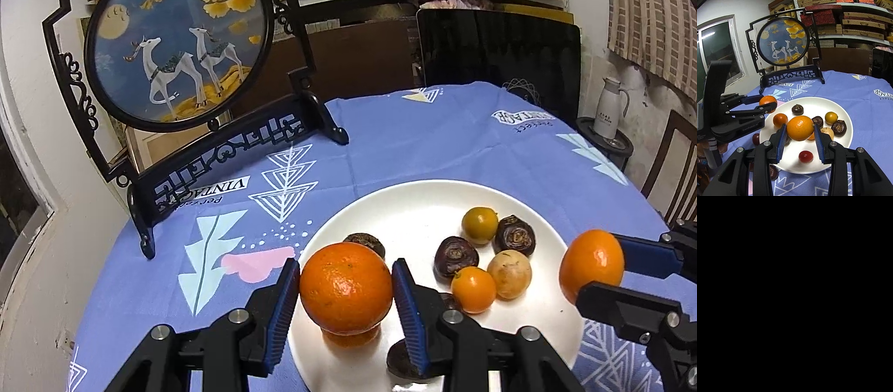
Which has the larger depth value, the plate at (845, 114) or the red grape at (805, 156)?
The plate, I'd say.
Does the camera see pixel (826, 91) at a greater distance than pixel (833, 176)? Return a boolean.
true
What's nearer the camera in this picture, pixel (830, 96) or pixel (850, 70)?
Pixel (830, 96) is the nearer one.
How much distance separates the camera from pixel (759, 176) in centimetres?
Somewhere near 3.8 cm.
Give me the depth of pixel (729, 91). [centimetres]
Depth: 110.6 cm.
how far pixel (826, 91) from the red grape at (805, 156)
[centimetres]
Straight line: 31.9 cm.
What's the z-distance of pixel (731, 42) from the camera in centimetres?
Close to 98.8 cm.
